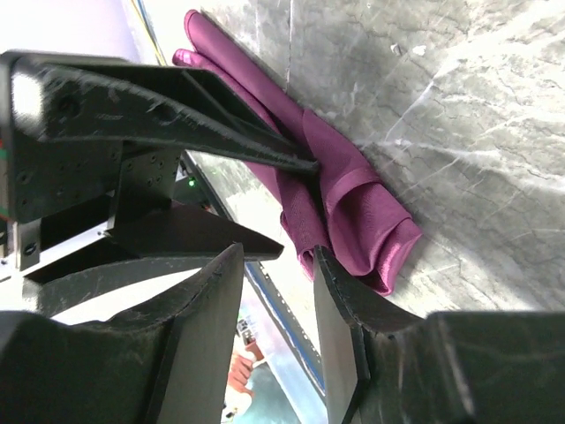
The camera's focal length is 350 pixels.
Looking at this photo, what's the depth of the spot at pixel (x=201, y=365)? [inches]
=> 3.3
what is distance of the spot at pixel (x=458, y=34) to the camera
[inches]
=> 4.0
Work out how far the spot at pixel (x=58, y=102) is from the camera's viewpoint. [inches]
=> 4.1
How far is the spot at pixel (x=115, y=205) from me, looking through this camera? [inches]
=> 6.8
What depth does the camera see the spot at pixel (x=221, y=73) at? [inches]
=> 10.0
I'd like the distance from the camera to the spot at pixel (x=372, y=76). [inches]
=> 5.5
